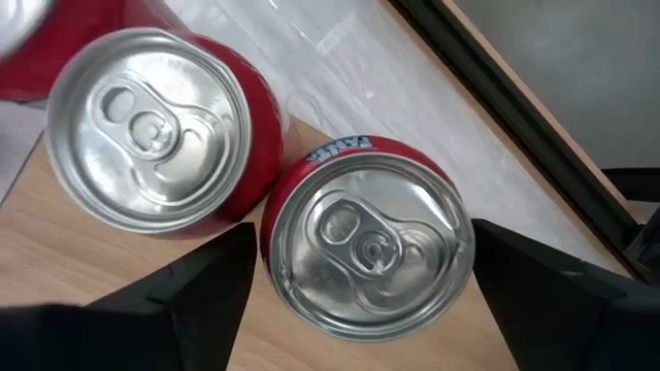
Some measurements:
What's the 3D distance pixel (343, 196) to pixel (69, 142)?
Options: 3 inches | 2 inches | 5 inches | 1 inch
3 inches
What's the 3D distance pixel (216, 227) to pixel (558, 220)?
Options: 3 inches | 5 inches | 11 inches | 7 inches
11 inches
What's the 3D distance pixel (130, 54) to pixel (297, 255)?
Options: 3 inches | 5 inches
3 inches
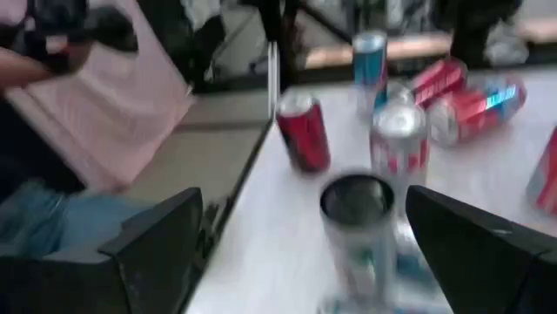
What's the 3D distance pixel (289, 124) to pixel (514, 214)?
Options: 5 inches | 11 inches | 2 inches
11 inches
What's the 3D distance pixel (322, 23) to pixel (541, 100)?
Options: 9 inches | 5 inches | 26 inches | 15 inches
15 inches
What's the 3D distance pixel (493, 235) to pixel (233, 261)?
Options: 14 inches | 24 inches
14 inches
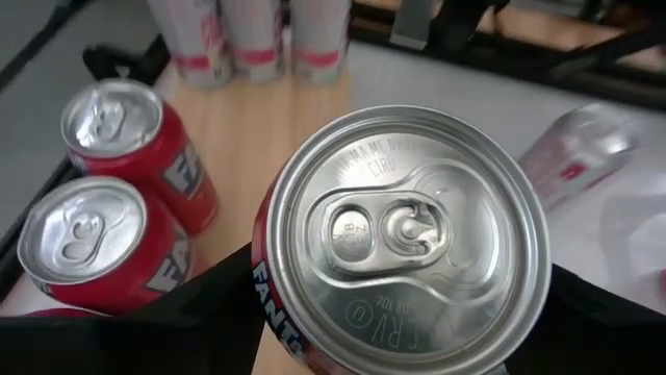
What's the 3D distance pixel (516, 320) to pixel (82, 250)?
Options: 10 inches | 7 inches
7 inches
What's the 3D distance pixel (614, 224) to pixel (526, 123)?
Options: 9 inches | 14 inches | 6 inches
6 inches
What's the 3D distance pixel (66, 207) to pixel (521, 225)?
Options: 7 inches | 4 inches | 3 inches
7 inches
